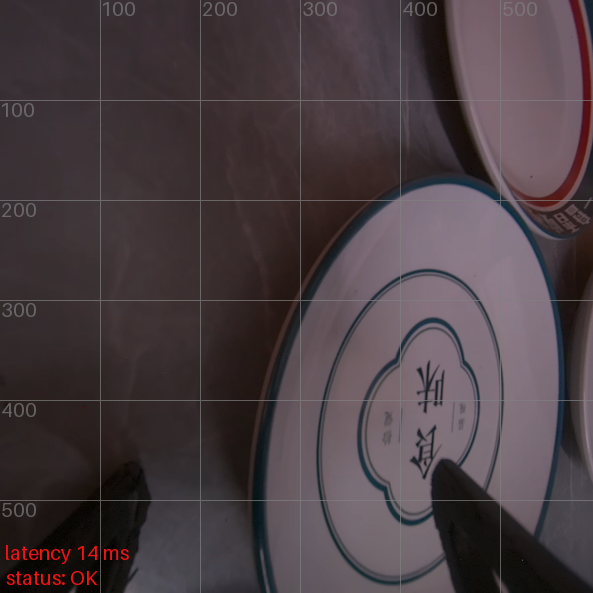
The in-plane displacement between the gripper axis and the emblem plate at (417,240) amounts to 6cm right and 4cm up.
